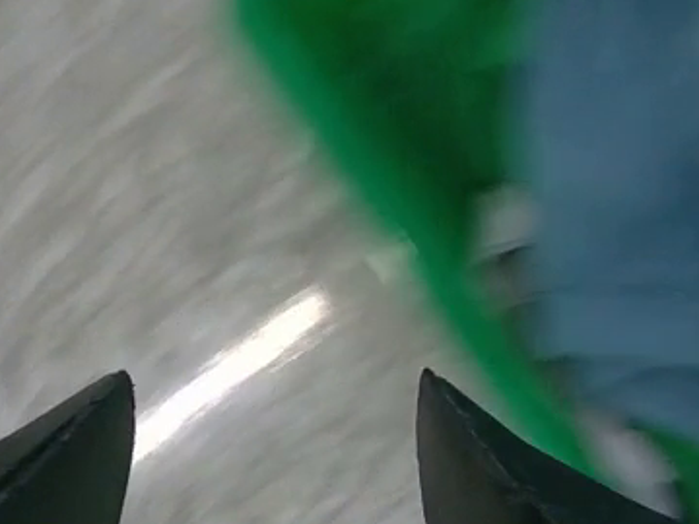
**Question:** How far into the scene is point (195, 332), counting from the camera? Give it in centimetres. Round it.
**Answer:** Its depth is about 31 cm.

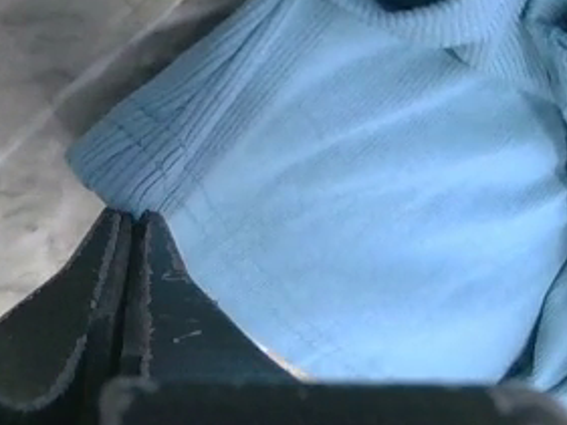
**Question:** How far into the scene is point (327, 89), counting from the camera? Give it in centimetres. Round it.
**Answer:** Its depth is about 19 cm.

